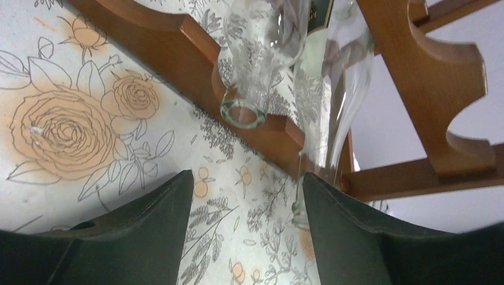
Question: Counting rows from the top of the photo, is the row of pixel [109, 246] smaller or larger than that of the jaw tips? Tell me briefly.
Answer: The row number is larger for pixel [109, 246].

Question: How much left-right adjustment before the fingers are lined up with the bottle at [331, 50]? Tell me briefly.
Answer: Should be 8.5 centimeters right.

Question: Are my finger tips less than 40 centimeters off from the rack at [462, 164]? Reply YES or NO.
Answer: YES

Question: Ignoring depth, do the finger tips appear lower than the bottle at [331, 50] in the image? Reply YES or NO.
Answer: YES.

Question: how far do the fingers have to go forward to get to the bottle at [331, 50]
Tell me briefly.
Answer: 16.9 centimeters ahead.

